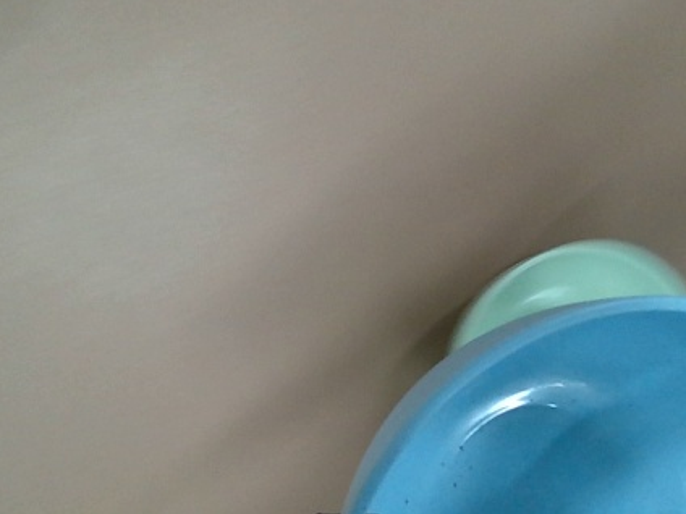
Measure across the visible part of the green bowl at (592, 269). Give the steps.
Physical size: about 11.3 cm
Opposite edges: (470, 306), (664, 261)
Apparent size = sqrt((664 - 470)^2 + (306 - 261)^2) = 199 px
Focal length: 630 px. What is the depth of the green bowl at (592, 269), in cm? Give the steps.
Depth = focal length * physical size / apparent size = 630 * 11.3 / 199 = 35.8 cm
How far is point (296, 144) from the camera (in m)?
0.320
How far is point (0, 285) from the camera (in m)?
0.309
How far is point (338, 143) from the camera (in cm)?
32.4
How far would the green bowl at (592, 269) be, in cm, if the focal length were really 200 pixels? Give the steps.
Depth = focal length * physical size / apparent size = 200 * 11.3 / 199 = 11.4 cm
